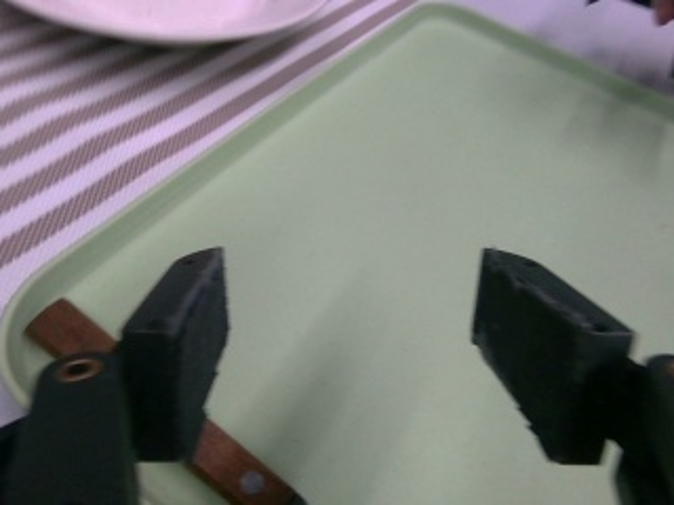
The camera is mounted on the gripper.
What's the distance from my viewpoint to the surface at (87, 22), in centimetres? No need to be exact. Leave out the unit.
21
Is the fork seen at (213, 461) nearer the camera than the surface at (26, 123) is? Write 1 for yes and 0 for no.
1
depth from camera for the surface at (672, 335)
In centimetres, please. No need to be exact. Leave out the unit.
21
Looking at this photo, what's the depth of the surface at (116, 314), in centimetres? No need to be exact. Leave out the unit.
16
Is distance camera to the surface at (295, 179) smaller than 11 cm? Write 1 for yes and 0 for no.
0
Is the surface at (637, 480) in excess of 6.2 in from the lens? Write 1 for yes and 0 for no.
0
